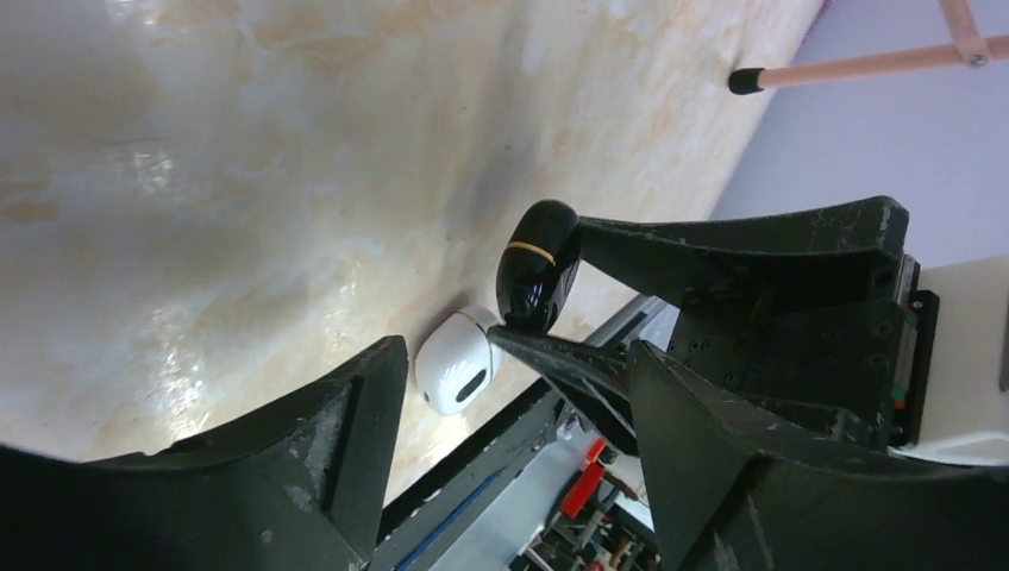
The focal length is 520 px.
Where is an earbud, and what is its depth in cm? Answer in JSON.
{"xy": [537, 268], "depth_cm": 17.4}
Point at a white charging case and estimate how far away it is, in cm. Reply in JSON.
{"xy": [457, 363], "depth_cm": 21.3}
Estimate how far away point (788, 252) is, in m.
0.167
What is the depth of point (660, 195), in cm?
42.8
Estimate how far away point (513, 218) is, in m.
0.231
